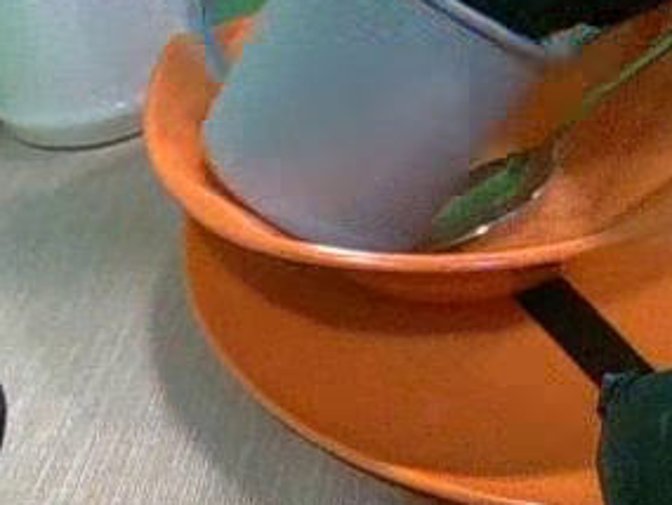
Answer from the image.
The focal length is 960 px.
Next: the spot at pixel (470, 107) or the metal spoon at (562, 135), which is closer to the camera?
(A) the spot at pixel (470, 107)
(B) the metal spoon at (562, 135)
A
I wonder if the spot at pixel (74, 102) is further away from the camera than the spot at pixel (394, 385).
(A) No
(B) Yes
B
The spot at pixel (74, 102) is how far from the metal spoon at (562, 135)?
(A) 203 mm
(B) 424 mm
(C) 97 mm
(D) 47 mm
A
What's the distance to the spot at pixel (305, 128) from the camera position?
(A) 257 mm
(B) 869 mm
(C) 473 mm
A
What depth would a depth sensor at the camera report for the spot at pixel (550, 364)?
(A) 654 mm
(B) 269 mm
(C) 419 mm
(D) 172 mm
B
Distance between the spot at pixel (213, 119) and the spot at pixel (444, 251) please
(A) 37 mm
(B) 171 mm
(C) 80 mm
C
